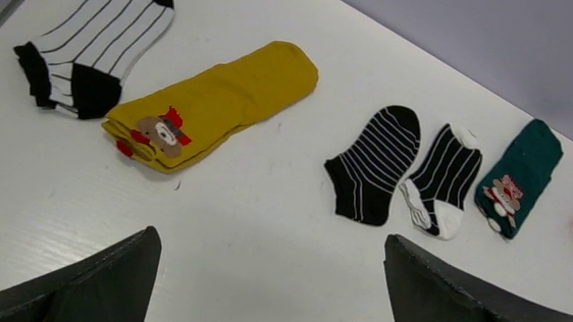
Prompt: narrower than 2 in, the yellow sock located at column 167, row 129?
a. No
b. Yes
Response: a

